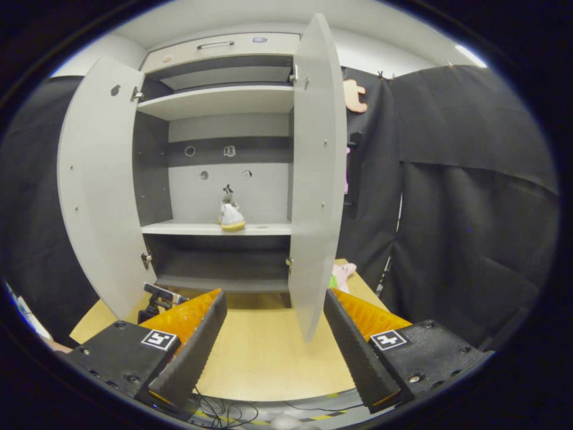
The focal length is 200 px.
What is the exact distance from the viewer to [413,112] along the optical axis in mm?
731

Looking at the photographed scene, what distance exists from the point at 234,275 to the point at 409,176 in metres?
1.066

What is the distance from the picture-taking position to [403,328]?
0.068 m

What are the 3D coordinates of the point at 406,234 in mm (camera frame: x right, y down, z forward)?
(757, 131, 1024)

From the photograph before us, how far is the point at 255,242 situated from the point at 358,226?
669mm

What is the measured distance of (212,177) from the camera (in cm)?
70.1

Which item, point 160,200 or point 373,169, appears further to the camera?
point 373,169

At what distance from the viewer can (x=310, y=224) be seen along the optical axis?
1.144 ft

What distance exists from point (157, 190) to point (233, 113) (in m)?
0.443

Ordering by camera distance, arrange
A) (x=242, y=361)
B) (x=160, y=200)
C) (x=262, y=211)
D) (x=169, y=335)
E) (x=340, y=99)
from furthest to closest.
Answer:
(x=262, y=211) → (x=160, y=200) → (x=242, y=361) → (x=340, y=99) → (x=169, y=335)

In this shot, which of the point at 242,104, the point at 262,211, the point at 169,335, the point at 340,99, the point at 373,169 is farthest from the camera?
the point at 373,169

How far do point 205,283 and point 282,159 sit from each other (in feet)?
1.906

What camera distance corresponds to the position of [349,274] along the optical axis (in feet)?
2.731

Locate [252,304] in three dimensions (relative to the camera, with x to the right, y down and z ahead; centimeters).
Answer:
(-11.8, 36.3, 60.2)

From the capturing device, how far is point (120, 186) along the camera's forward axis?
1.162 ft

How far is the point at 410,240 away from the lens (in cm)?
98.8

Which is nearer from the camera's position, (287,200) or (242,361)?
(242,361)

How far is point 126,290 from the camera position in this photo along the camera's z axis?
33.3 cm

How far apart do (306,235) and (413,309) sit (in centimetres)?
113.6

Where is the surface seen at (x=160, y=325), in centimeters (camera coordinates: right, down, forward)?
(-7.1, 7.2, 7.3)

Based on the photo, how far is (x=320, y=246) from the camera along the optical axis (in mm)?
297

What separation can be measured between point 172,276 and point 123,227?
0.873ft

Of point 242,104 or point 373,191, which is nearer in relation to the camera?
point 242,104
